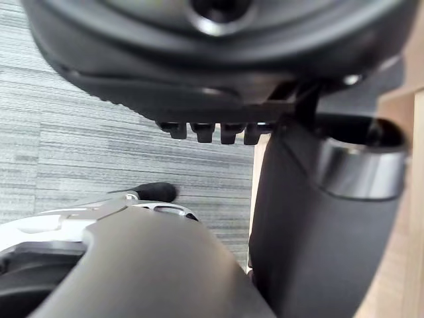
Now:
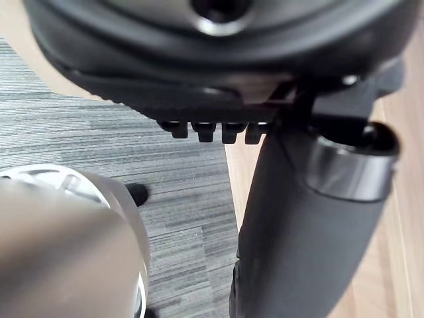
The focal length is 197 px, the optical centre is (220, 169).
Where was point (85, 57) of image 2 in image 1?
on the gripper
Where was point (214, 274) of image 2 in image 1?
hidden
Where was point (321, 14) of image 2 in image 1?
on the gripper
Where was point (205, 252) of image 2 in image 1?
hidden
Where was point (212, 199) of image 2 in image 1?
[231, 210]
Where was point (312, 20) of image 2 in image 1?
on the gripper
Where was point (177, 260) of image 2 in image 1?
hidden
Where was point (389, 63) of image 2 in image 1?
on the gripper
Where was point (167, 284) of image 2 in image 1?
hidden
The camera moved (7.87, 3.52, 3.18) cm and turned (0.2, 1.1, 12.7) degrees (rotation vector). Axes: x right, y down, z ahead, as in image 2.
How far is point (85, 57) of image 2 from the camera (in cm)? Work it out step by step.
Same point in image 1: it moves with the camera, so can't triangulate
Estimated depth ≈ 4.1 cm
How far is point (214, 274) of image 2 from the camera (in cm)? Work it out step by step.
Same point in image 1: hidden, so can't triangulate
Estimated depth ≈ 60.0 cm
